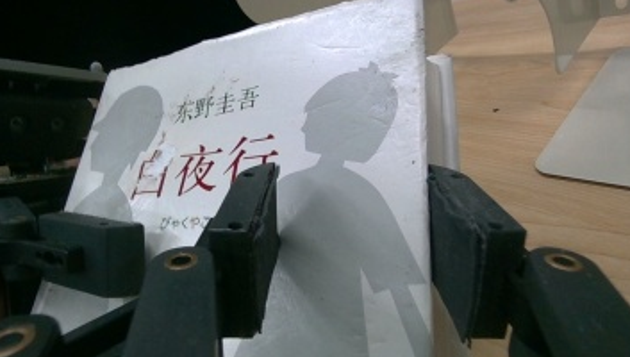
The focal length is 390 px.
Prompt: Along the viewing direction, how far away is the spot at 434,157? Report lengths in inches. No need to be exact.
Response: 4in

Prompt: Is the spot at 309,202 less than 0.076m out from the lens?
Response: no

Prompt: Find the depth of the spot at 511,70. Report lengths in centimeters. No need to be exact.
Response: 30cm

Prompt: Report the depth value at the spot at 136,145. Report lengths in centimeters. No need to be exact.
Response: 17cm

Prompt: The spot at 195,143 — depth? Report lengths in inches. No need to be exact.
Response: 6in

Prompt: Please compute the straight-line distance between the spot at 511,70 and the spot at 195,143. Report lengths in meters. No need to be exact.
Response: 0.26m

